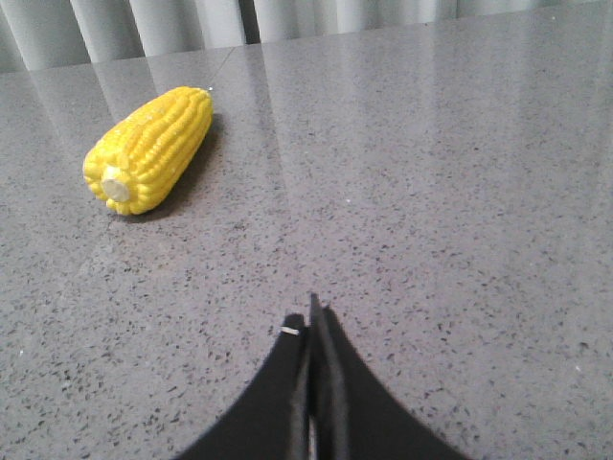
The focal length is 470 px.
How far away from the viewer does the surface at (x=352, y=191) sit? 29.4 centimeters
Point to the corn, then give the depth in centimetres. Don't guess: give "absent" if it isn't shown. (x=148, y=149), 28.7 centimeters
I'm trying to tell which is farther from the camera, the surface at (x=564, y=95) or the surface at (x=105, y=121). The surface at (x=105, y=121)
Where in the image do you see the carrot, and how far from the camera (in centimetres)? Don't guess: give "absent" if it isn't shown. absent
